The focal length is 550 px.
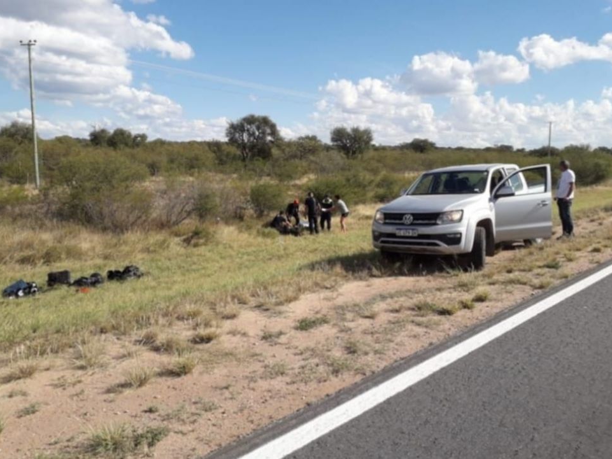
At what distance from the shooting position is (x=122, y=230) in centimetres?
2166

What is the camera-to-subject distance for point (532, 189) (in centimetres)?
1038

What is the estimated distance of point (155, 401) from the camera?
3.89 metres

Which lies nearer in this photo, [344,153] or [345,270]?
[345,270]

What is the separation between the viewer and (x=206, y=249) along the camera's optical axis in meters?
18.9

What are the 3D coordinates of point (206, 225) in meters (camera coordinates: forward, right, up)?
(22.44, -4.02, 0.16)

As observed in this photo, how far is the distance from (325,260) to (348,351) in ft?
20.9

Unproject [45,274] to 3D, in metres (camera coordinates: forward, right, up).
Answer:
(15.08, -7.09, -1.23)

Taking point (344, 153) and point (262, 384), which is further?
point (344, 153)

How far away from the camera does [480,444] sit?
10.5 feet

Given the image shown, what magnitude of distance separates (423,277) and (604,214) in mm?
12165

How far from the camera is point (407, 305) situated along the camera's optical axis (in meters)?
6.40

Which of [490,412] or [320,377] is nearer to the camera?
[490,412]

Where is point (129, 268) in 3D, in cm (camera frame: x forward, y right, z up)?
(1396, -444, -98)

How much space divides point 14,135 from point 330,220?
135 ft

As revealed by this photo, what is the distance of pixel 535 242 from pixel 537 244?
189 mm

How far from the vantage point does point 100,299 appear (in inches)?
405

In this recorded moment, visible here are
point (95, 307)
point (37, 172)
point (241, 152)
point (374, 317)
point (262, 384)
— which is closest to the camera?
point (262, 384)

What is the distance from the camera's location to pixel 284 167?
113ft

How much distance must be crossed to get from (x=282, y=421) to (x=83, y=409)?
1394mm

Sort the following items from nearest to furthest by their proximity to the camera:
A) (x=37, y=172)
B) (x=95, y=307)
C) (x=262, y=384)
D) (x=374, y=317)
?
(x=262, y=384), (x=374, y=317), (x=95, y=307), (x=37, y=172)

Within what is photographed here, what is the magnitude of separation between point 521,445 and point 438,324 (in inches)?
95.5

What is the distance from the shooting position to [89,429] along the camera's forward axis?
3.42m
